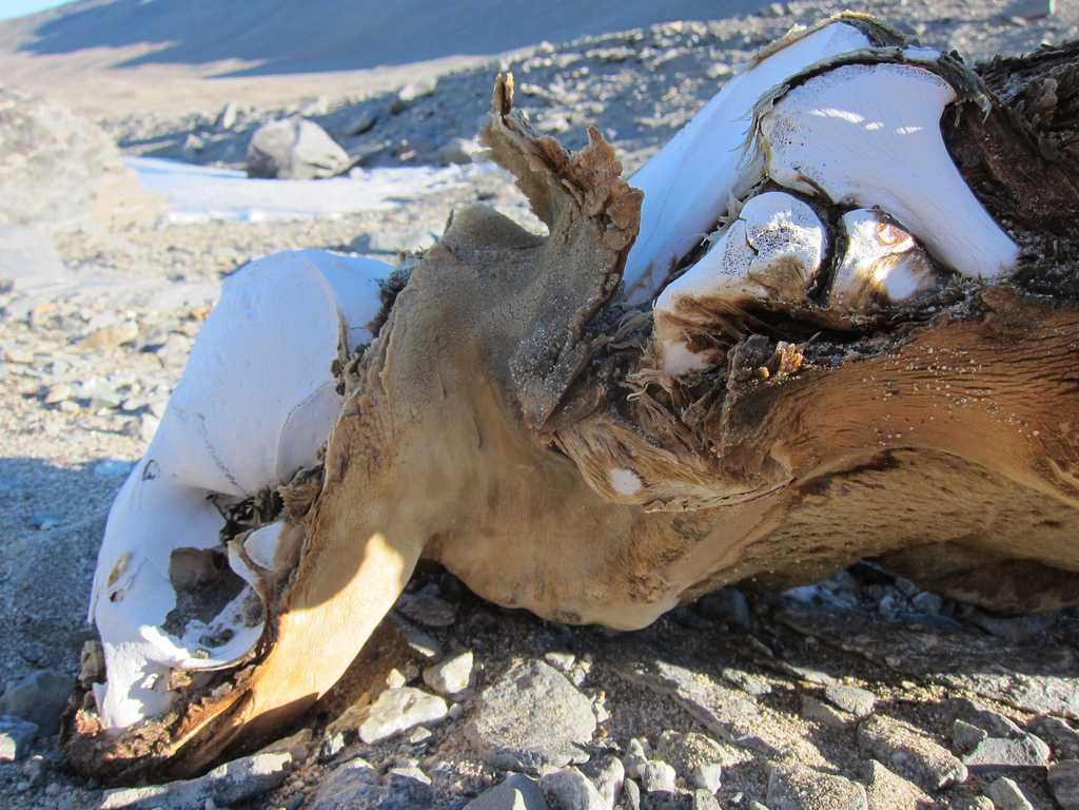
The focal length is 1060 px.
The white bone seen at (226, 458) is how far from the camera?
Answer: 522 mm
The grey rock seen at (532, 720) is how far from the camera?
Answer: 479 mm
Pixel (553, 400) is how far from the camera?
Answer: 450 mm
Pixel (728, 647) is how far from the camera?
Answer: 538 mm
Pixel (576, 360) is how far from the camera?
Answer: 448 mm
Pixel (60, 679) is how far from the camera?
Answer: 528 mm
